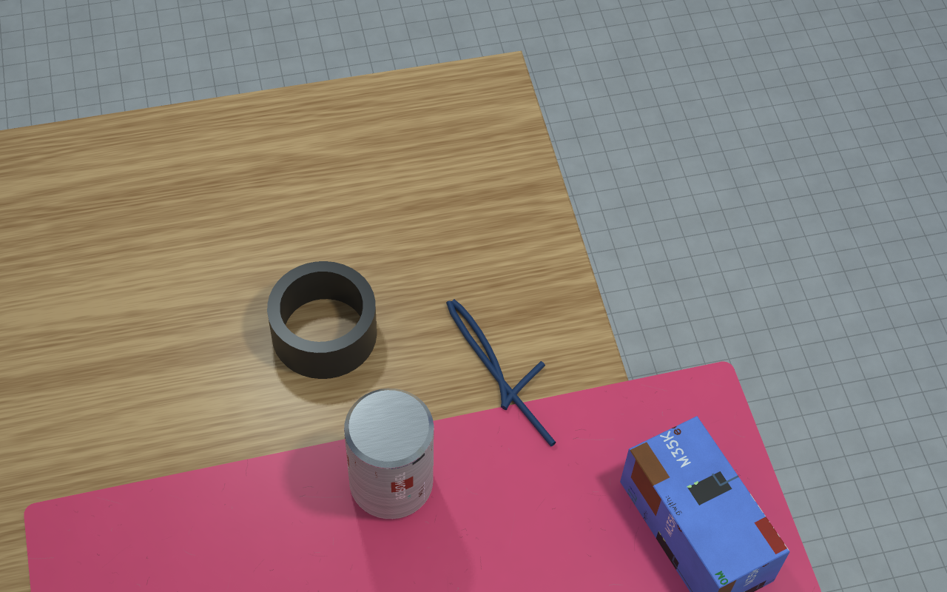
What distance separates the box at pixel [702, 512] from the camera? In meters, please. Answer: 1.22 metres
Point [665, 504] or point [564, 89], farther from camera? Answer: point [564, 89]
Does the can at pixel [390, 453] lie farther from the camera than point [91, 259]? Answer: no
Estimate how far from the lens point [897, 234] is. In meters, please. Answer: 2.36 metres
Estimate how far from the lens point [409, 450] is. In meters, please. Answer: 1.19 metres
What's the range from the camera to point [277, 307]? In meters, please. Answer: 1.33 metres
